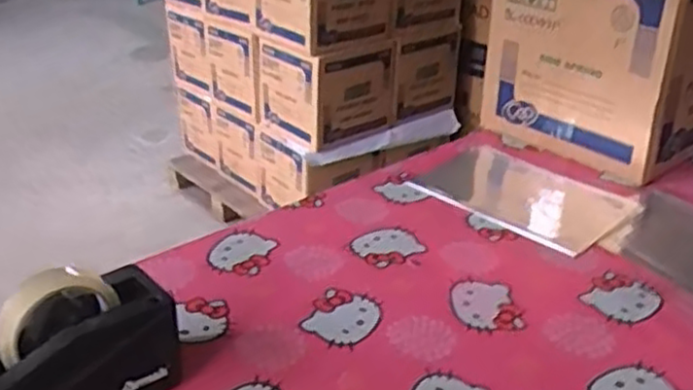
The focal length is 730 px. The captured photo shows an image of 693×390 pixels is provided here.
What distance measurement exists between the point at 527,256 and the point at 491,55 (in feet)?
1.451

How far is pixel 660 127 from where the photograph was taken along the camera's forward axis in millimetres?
1003

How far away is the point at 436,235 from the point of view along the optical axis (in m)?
0.905

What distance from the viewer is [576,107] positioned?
1068 millimetres

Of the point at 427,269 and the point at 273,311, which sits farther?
the point at 427,269

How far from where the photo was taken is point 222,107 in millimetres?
2728

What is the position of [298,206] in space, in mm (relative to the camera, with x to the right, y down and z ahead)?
(-61, 15, 944)

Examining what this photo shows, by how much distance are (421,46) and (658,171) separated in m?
1.580

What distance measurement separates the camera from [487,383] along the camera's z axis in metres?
0.663

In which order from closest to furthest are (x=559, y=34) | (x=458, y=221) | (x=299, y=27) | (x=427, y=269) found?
(x=427, y=269)
(x=458, y=221)
(x=559, y=34)
(x=299, y=27)

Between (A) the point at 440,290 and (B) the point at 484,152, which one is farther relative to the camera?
(B) the point at 484,152

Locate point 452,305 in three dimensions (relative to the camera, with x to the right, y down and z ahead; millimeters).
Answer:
(110, 115, 763)

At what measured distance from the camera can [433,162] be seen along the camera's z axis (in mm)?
1102

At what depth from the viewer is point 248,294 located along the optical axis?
0.782 metres

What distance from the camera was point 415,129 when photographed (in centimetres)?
259.3

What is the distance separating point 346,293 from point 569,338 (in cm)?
22.8

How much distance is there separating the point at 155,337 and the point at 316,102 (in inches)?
69.52

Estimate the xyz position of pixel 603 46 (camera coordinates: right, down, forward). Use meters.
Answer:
(0.353, -0.205, 1.011)

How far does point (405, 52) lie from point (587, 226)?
59.65 inches

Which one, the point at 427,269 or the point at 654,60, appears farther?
the point at 654,60

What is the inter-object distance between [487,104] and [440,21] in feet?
4.803

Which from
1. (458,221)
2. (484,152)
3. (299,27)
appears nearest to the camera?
(458,221)

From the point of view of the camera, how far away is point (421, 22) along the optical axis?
253.4cm
